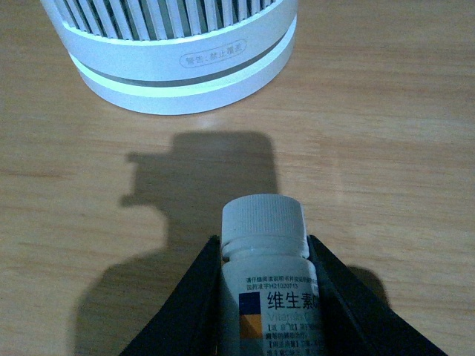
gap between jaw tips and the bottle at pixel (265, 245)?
~2 cm.

